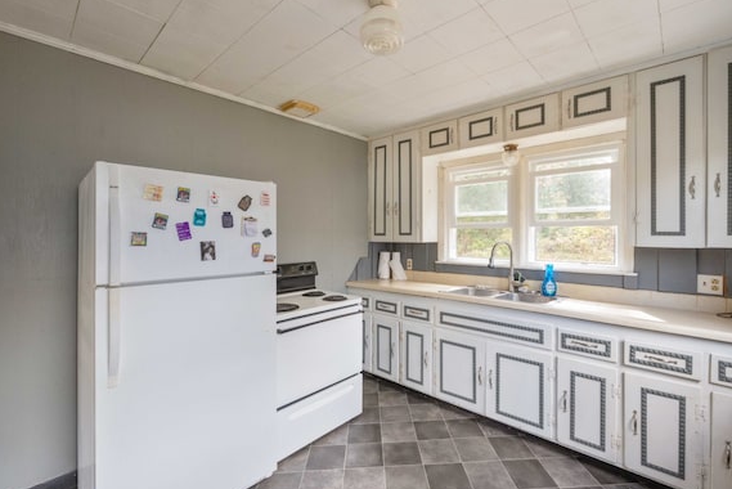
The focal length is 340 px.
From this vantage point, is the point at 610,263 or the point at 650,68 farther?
the point at 610,263

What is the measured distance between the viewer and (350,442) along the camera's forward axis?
7.30 feet

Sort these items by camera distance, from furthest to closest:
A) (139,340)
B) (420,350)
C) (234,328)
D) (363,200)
(363,200)
(420,350)
(234,328)
(139,340)

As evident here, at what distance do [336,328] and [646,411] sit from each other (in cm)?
179

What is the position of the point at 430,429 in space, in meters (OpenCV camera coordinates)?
(0.45, 1.27, 2.33)

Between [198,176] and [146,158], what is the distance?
811 mm

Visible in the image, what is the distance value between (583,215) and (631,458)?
1549 mm

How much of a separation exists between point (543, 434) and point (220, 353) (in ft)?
6.39

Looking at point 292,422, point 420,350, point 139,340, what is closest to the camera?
point 139,340

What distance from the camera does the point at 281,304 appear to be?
2.38 metres

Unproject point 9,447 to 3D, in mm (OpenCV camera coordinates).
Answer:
(-1727, 988, 1773)

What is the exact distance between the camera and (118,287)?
1.41 meters

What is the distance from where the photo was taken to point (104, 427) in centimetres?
140

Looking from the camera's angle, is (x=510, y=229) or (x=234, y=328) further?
(x=510, y=229)

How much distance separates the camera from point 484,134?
2.65m

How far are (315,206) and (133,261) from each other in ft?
5.82

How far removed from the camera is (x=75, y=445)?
1.92 meters

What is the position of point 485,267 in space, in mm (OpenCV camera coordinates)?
(1052, 197, 2941)

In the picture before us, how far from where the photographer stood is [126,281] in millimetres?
1430

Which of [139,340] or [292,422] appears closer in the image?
[139,340]

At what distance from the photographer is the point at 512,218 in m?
2.85

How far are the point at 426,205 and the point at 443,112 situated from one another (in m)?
0.81

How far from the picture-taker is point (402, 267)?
3504 millimetres
